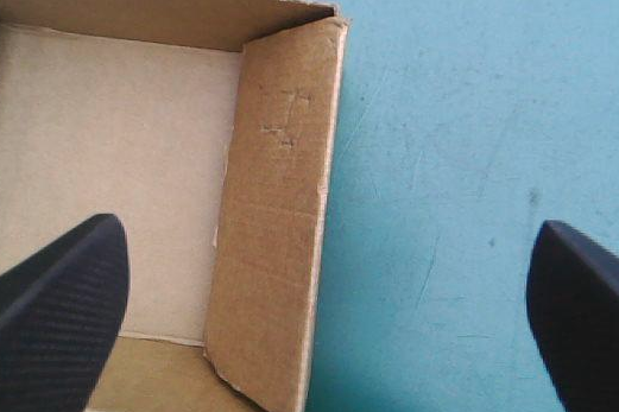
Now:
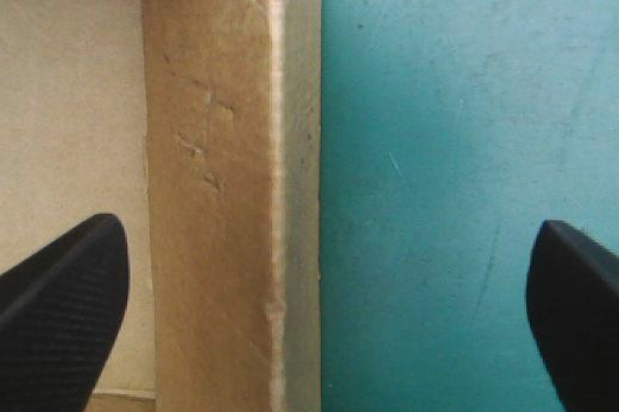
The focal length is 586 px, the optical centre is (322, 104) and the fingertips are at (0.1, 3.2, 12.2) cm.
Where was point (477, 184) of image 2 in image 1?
[426, 206]
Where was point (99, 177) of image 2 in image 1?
[180, 178]
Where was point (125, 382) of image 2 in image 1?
[172, 332]
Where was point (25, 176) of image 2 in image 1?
[130, 173]
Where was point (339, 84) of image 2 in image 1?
[345, 133]
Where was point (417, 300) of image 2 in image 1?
[382, 283]
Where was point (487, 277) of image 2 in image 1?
[430, 269]
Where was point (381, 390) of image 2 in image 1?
[354, 345]
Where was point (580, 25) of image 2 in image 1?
[493, 112]
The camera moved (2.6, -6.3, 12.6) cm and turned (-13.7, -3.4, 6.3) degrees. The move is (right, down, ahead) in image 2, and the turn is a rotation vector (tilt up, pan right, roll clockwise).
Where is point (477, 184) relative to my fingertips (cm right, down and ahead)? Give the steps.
In image 1: (426, 206)
Lens distortion: small
Corrected for the turn = (426, 206) rotated by (13.7, 3.4, -6.3) degrees = (464, 51)
Parallax in y = 51 - 184 = -133 px
Pixels from centre = 51 - 104 = -53 px
Depth = (focal length · move down - pixels from centre · move ahead) / parallax = (586 · (-6.3) - (-53) · 12.6) / (-133) = (-3691.8 - (-667.8)) / (-133) = -3024 / (-133) = 22.7 cm
Right of the camera = (x - centre x) · depth / focal length = (477 - 322) · 22.7 / 586 = 6.0 cm
Down from the camera = (y - centre y) · depth / focal length = (184 - 104) · 22.7 / 586 = 3.1 cm
Offset = (right, down, depth) - fingertips = (6.0, 3.1, 22.7) - (0.1, 3.2, 12.2) = (5.9, -0.1, 10.5) cm
Between the fingers? no
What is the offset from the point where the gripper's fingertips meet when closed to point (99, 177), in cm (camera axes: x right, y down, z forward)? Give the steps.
In image 1: (180, 178)
Lens distortion: small
Corrected for the turn = (180, 178) rotated by (13.7, 3.4, -6.3) degrees = (218, 50)
Parallax in y = 50 - 177 = -127 px
Pixels from centre = 50 - 104 = -54 px
Depth = (focal length · move down - pixels from centre · move ahead) / parallax = (586 · (-6.3) - (-54) · 12.6) / (-127) = (-3691.8 - (-680.4)) / (-127) = -3011.4 / (-127) = 23.7 cm
Right of the camera = (x - centre x) · depth / focal length = (99 - 322) · 23.7 / 586 = -9.0 cm
Down from the camera = (y - centre y) · depth / focal length = (177 - 104) · 23.7 / 586 = 3.0 cm
Offset = (right, down, depth) - fingertips = (-9.0, 3.0, 23.7) - (0.1, 3.2, 12.2) = (-9.1, -0.2, 11.5) cm
Between the fingers? no
